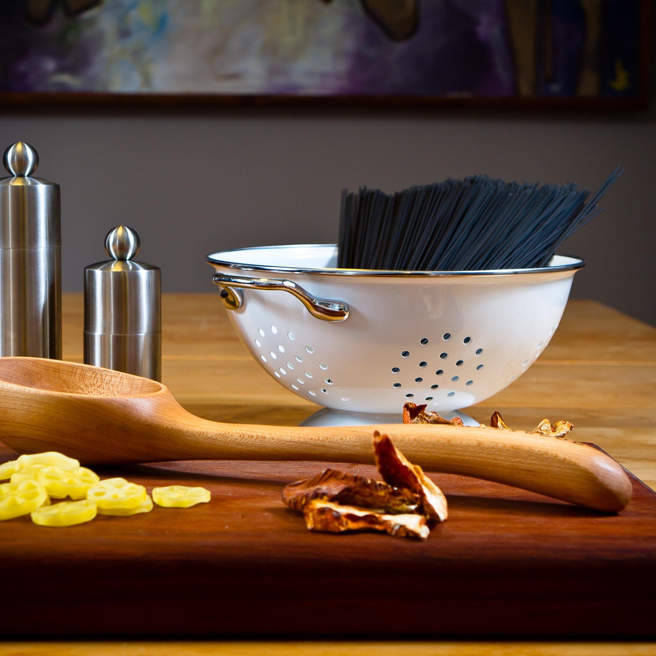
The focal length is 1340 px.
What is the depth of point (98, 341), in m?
0.800
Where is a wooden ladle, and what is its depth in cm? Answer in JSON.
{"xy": [182, 436], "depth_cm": 70.3}
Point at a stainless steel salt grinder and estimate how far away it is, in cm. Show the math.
Position in the image: (21, 262)
Edges: (19, 142), (23, 354)
Span in the image = √((23 − 19)² + (354 − 142)²) = 212 px
Physical span ≈ 12.8 cm
Depth = focal length × physical span / span in the image = 1340 × 12.8 / 212 = 80.9 cm
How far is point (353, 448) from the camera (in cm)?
68.3
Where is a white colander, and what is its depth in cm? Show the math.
Position in the image: (388, 327)
Edges: (232, 318), (550, 335)
Span in the image = √((550 − 232)² + (335 − 318)²) = 318 px
Physical span ≈ 18.6 cm
Depth = focal length × physical span / span in the image = 1340 × 18.6 / 318 = 78.4 cm
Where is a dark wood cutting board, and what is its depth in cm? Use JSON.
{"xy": [261, 563], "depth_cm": 58.9}
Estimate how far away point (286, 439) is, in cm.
69.2
